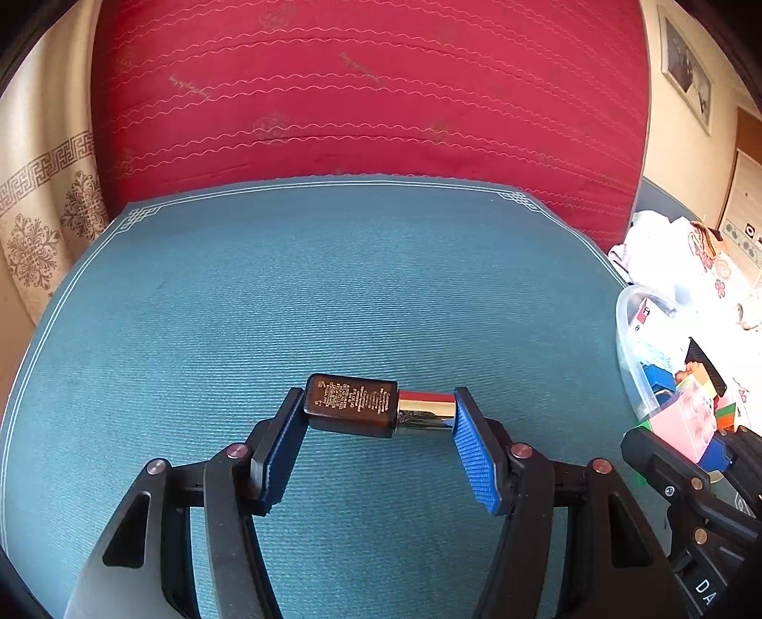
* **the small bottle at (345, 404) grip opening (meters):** 0.02
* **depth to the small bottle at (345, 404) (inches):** 4
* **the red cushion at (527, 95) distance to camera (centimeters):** 46
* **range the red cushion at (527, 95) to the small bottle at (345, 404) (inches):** 29
